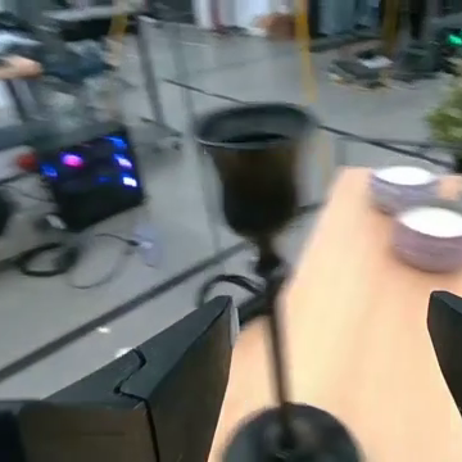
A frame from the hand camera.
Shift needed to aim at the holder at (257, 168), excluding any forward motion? left by 1.8 centimetres, then up by 3.6 centimetres
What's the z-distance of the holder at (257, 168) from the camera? 9.9 centimetres
